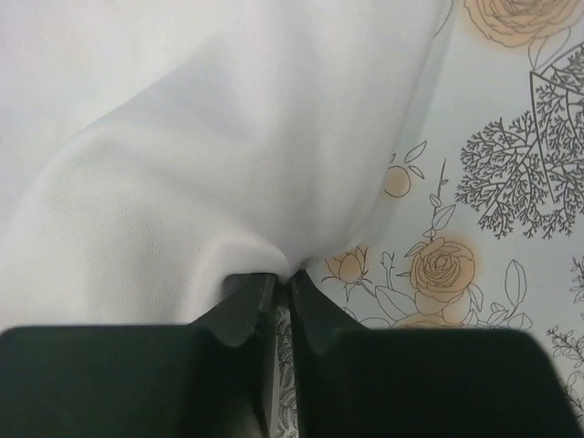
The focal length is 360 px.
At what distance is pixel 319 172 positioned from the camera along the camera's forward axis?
13.9cm

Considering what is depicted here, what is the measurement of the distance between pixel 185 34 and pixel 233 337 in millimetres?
115

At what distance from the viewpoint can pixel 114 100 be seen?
143 millimetres

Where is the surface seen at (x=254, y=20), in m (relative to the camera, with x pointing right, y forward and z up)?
(-0.010, 0.121, 0.069)

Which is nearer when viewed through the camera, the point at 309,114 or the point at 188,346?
the point at 188,346

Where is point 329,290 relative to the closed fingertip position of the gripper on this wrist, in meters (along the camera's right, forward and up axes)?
(0.021, 0.007, -0.012)

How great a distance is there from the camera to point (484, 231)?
142mm

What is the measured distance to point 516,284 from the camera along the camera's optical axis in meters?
0.15

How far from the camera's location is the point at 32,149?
0.15m

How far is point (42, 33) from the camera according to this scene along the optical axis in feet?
0.46

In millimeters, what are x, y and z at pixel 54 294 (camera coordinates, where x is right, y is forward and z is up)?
(-90, 138, -28)

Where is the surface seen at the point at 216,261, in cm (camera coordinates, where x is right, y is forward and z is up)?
(-2.9, 15.3, -1.7)

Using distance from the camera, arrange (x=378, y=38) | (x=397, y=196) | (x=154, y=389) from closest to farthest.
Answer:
(x=154, y=389) → (x=378, y=38) → (x=397, y=196)

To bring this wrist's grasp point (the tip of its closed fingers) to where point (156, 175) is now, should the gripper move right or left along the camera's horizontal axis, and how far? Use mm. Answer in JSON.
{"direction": "left", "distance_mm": 44}

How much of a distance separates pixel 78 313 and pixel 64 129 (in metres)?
0.08

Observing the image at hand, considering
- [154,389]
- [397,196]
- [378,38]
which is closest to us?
[154,389]

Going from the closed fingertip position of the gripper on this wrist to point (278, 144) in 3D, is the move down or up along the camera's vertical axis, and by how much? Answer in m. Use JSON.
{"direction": "up", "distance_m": 0.046}

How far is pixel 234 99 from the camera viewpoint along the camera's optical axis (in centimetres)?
12.5

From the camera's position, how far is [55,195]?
0.12 metres

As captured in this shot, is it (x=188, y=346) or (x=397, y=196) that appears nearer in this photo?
(x=188, y=346)

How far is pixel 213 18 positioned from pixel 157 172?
6.0 centimetres

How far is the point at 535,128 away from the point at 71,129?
183mm

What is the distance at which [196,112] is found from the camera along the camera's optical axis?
125 mm

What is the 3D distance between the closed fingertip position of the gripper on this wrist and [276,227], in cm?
1.6

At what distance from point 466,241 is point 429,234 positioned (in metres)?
0.01

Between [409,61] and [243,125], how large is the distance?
0.06m
